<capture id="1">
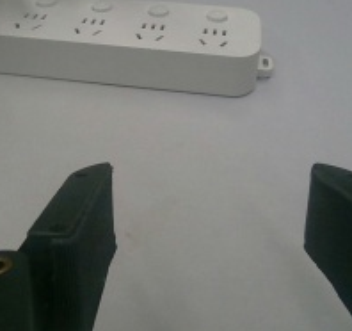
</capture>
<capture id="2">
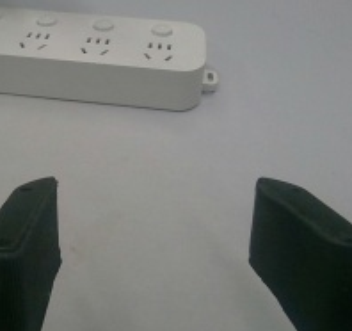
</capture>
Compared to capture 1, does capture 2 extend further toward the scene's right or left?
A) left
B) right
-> B
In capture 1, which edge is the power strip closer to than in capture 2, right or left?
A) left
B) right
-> B
